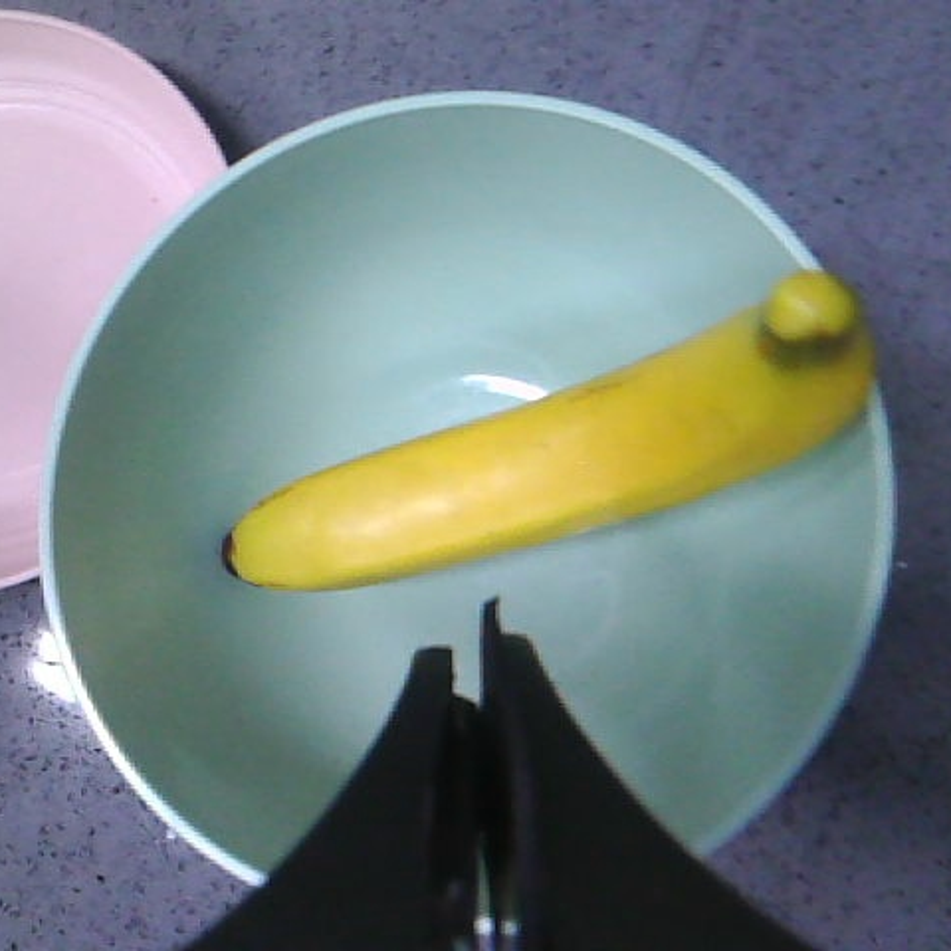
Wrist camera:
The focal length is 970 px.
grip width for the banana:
3.6 cm
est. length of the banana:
17.2 cm
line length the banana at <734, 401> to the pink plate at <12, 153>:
27.2 cm
